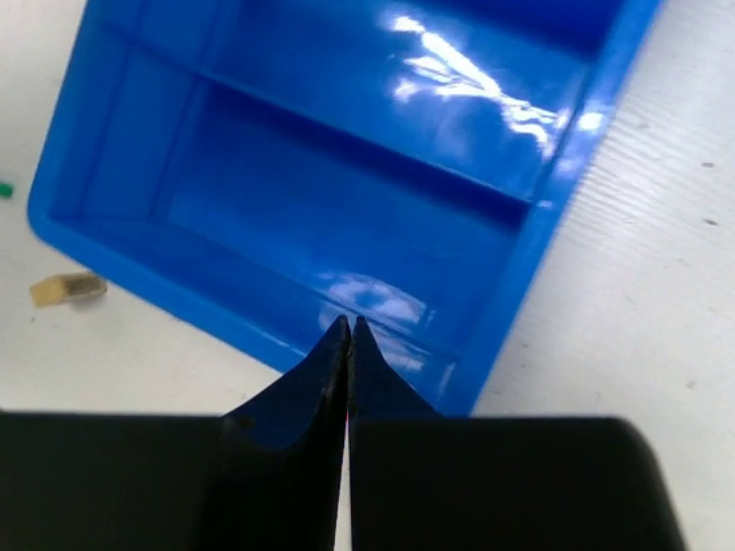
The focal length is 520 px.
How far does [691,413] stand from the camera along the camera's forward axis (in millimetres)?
236

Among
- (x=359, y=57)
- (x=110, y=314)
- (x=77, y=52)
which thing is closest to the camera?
(x=77, y=52)

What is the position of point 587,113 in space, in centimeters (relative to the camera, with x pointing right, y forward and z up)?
(6.9, 16.1, 5.1)

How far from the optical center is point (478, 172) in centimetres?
24.8

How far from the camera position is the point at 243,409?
0.085 meters

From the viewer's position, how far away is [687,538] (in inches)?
9.46

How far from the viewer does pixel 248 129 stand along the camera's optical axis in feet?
0.911

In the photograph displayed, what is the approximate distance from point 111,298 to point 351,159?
0.170 m

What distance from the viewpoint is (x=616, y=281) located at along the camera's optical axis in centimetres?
23.9

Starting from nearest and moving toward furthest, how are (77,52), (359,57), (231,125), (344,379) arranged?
(344,379) → (77,52) → (359,57) → (231,125)

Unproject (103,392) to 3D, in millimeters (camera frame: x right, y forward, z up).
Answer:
(-162, 319, -72)

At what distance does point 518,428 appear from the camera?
3.3 cm

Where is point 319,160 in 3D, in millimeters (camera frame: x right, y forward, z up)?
(-25, 269, 60)

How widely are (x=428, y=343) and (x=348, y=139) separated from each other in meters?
0.111

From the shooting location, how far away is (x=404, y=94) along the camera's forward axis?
25.5 cm

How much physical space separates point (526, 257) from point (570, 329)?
0.094 m

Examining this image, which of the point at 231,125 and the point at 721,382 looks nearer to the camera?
the point at 721,382

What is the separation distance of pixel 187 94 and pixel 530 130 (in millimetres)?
172

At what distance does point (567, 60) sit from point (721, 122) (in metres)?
0.072

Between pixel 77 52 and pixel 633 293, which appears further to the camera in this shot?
pixel 633 293

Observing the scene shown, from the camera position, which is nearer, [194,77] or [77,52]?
[77,52]

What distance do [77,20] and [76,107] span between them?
13.5 centimetres

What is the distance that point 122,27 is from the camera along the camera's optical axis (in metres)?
0.210
